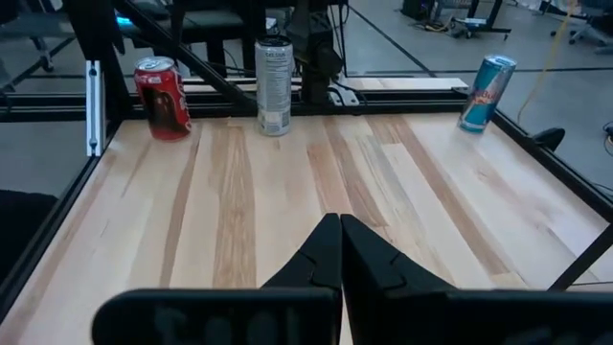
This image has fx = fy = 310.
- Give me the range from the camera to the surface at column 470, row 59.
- 3.45 m
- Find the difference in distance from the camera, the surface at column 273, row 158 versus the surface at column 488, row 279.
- 0.15 m
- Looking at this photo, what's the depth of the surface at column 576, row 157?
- 2.09 m
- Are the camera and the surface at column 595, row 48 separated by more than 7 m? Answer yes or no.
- No
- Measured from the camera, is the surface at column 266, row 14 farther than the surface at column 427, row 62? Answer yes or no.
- No
